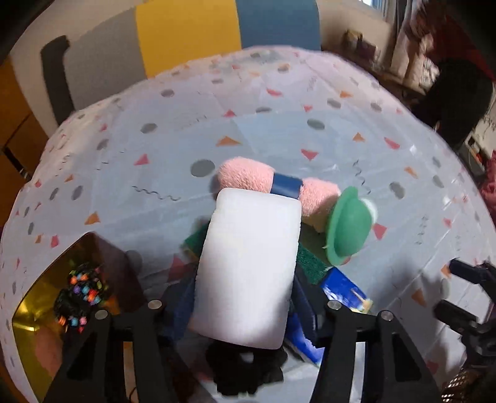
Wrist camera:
From this vantage point, how far off is the tabletop near (279, 136)?
=> 10.1 in
How wide is the white sponge near (248, 266), so I know how far to open the claw?
=> 2.2 in
Distance between the tabletop near (279, 136) and the white sponge near (248, 266) please
=> 8.4 in
